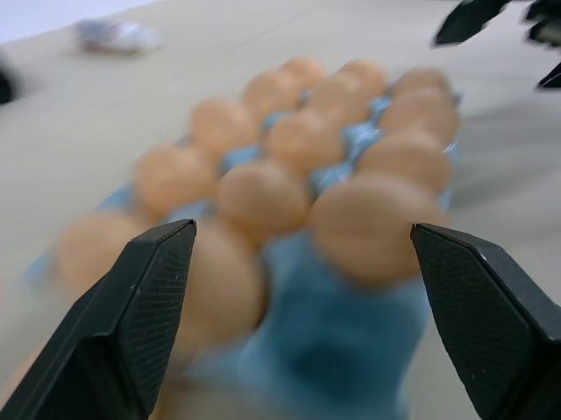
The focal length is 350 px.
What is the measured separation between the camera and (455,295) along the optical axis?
7.7cm

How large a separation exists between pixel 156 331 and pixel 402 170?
0.104m

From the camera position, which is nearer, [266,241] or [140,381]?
[140,381]

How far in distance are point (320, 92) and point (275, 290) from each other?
0.131 meters

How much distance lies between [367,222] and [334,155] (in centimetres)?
6.8

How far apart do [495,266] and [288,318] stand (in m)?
0.056

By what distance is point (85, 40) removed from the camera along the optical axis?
41.8 centimetres

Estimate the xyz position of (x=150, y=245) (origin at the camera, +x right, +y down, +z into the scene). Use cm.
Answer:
(-2.8, 0.7, 7.5)

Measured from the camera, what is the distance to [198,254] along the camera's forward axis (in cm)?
10.6

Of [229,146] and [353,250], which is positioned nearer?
[353,250]

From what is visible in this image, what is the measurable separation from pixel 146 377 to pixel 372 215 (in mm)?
72

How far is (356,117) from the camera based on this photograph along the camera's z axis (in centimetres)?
18.9

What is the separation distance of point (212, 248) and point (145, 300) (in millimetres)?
43

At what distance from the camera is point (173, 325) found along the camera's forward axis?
0.081 m

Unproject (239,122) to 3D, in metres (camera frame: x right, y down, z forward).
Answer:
(-0.021, -0.047, 0.182)

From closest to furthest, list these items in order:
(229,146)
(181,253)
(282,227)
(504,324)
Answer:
(504,324)
(181,253)
(282,227)
(229,146)

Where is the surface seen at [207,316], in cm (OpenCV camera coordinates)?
(-2.1, 3.0, 10.0)

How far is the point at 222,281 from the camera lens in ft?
0.340

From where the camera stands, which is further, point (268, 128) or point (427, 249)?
point (268, 128)

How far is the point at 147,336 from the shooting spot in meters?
0.067

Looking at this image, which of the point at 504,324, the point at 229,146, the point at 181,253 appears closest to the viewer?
the point at 504,324

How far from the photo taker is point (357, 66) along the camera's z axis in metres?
0.217

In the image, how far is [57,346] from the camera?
0.184ft
